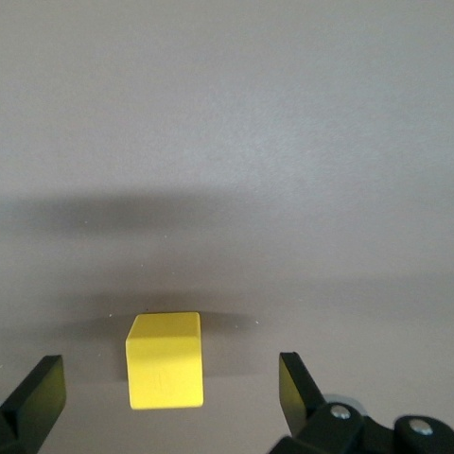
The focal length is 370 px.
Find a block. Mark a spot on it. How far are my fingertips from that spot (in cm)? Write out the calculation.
Where the fingertips would meet: pixel (172, 361), depth ≈ 16.4 cm
Block: pixel (166, 359), depth ≈ 25.1 cm
Ahead = object depth − fingertip depth = 25.1 − 16.4 = 8.7 cm
Right of the fingertips ≈ -0.9 cm
Down from the fingertips ≈ 3.0 cm
Distance = √(ahead² + right² + down²) = √(8.7² + (-0.9)² + 3.0²) = 9.2 cm
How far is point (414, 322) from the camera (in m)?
0.29
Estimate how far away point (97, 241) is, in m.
0.28
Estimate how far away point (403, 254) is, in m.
0.28
